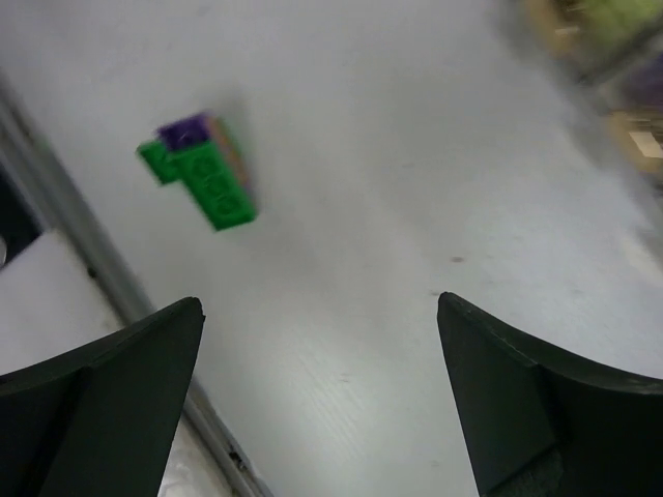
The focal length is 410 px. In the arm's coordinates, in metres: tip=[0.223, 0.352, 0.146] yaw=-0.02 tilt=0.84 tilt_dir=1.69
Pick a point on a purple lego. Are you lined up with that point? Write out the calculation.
Purple lego: pixel (184, 134)
Spot straight below the gripper: (357, 269)
Offset right in the picture ≈ -0.102 m
Offset up in the picture ≈ 0.088 m
Picture right, in the arm's axes = (cos(yaw), sin(yaw)) = (cos(-0.02), sin(-0.02)) = (1.000, -0.020)
Picture up, in the arm's axes = (-sin(yaw), cos(yaw)) = (0.020, 1.000)
Move = offset right × picture right + offset up × picture up = -0.102 × (1.000, -0.020) + 0.088 × (0.020, 1.000) = (-0.100, 0.090) m
Target = tip + move = (0.223, 0.352) + (-0.100, 0.090) = (0.123, 0.442) m
Length of the move = √((-0.100)² + 0.090²) = 0.135 m
Lined up (within 0.02 m)? 0.135 ≥ 0.02, so no
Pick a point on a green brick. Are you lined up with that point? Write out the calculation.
Green brick: pixel (212, 183)
Spot straight below the gripper: (357, 269)
Offset right in the picture ≈ -0.092 m
Offset up in the picture ≈ 0.059 m
Picture right, in the arm's axes = (cos(yaw), sin(yaw)) = (cos(-0.02), sin(-0.02)) = (1.000, -0.020)
Picture up, in the arm's axes = (-sin(yaw), cos(yaw)) = (0.020, 1.000)
Move = offset right × picture right + offset up × picture up = -0.092 × (1.000, -0.020) + 0.059 × (0.020, 1.000) = (-0.091, 0.061) m
Target = tip + move = (0.223, 0.352) + (-0.091, 0.061) = (0.132, 0.413) m
Length of the move = √((-0.091)² + 0.061²) = 0.110 m
Lined up (within 0.02 m)? 0.110 ≥ 0.02, so no
